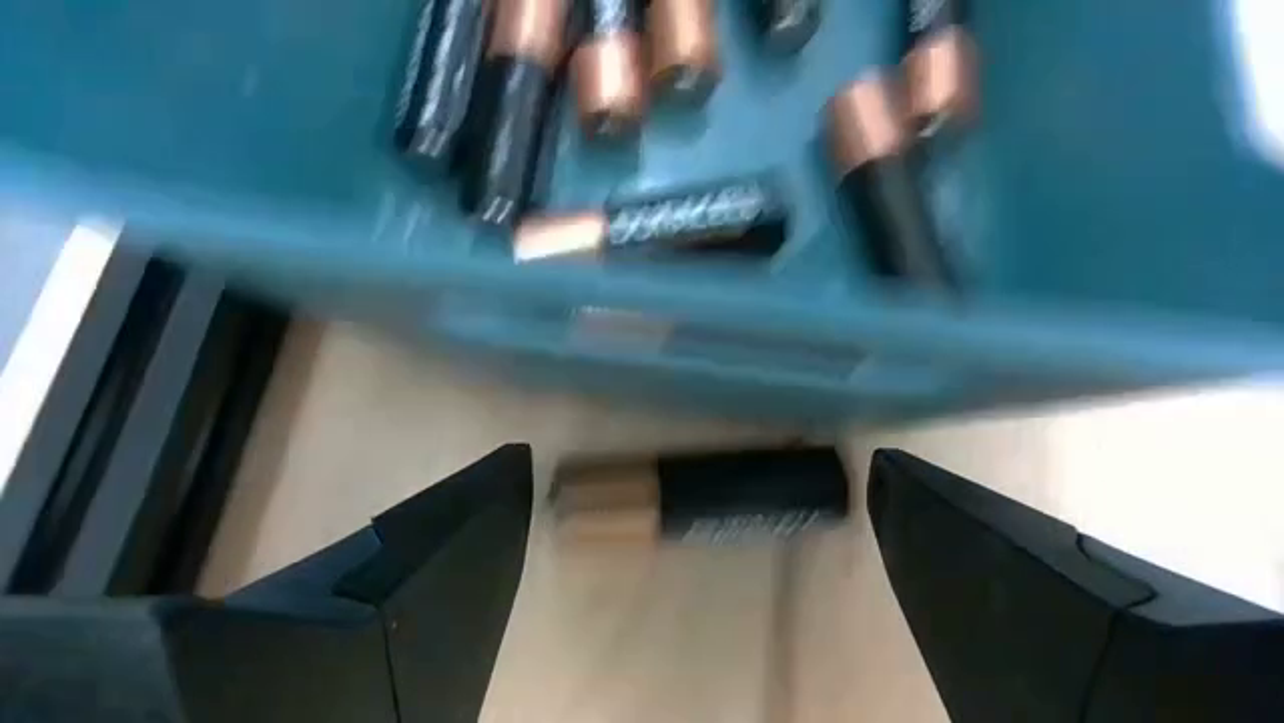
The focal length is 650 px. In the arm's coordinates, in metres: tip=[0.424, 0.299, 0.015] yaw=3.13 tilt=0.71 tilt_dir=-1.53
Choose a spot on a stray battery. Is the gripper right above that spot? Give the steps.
Stray battery: at (699, 495)
Going straight down, the gripper lands at: (708, 481)
Error right in the picture ≈ -0.002 m
Error up in the picture ≈ -0.002 m
Picture right, in the arm's axes = (cos(yaw), sin(yaw)) = (cos(3.13), sin(3.13)) = (-1.000, 0.012)
Picture up, in the arm's axes = (-sin(yaw), cos(yaw)) = (-0.012, -1.000)
Move = error right * picture right + error up * picture up = -0.002 * (-1.000, 0.012) + (-0.002) * (-0.012, -1.000) = (0.002, 0.002) m
New position = tip + move = (0.424, 0.299) + (0.002, 0.002) = (0.426, 0.301) m
Distance to move = sqrt(0.002^2 + 0.002^2) = 0.003 m
Lined up (within 0.02 m)? 0.003 < 0.02, so yes
